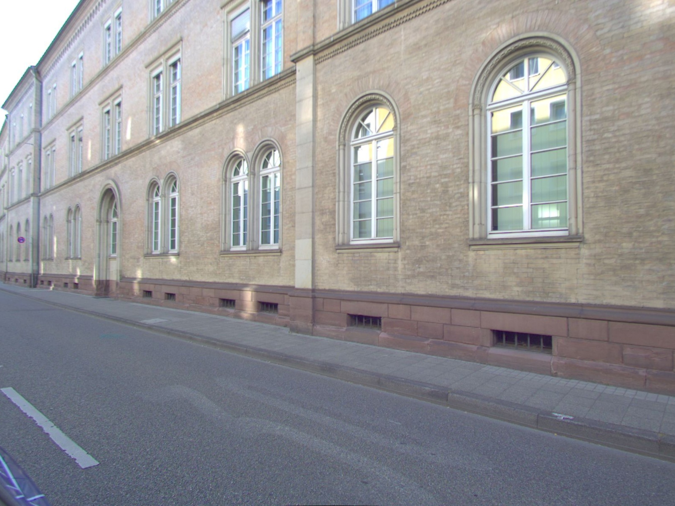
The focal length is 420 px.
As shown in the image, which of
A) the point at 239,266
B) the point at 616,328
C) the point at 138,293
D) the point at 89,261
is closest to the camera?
the point at 616,328

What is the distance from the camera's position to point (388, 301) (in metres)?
7.41

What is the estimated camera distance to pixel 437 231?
6.85 metres

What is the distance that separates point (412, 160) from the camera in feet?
23.7

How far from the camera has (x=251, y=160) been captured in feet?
36.4

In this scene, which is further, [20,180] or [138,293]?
[20,180]

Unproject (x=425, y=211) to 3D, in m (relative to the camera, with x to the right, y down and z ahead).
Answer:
(1.47, -0.68, 7.04)

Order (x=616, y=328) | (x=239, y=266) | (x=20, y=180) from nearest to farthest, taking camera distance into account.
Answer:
(x=616, y=328), (x=239, y=266), (x=20, y=180)

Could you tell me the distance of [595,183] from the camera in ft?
17.5

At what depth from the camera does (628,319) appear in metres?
5.00

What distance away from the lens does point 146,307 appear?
14794mm

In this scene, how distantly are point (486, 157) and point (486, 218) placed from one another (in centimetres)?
92

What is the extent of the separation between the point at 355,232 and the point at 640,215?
186 inches

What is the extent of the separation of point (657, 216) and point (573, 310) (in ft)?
4.66

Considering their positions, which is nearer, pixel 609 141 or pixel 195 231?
pixel 609 141

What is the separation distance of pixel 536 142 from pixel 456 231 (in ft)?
5.73

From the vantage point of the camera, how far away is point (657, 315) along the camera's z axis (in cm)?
487

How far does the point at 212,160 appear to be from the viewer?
12.4 m

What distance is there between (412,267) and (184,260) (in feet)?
28.9

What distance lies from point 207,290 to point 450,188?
8.13 m

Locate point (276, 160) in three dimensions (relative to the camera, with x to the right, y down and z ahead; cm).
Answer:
(-156, -227, 1067)

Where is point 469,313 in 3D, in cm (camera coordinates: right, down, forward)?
(199, 89, 638)

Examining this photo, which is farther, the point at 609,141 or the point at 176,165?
the point at 176,165
